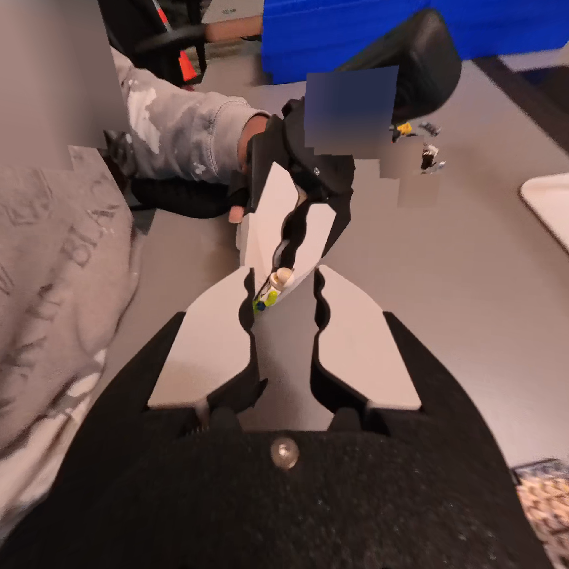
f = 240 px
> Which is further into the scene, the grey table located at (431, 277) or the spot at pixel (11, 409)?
grey table located at (431, 277)
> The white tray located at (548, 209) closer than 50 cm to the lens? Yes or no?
Yes
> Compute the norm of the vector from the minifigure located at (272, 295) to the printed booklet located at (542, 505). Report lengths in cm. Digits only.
21.9
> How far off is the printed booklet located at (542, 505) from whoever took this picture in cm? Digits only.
15.4
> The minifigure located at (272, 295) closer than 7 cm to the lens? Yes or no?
No
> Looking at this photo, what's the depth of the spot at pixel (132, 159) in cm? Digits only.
32.2
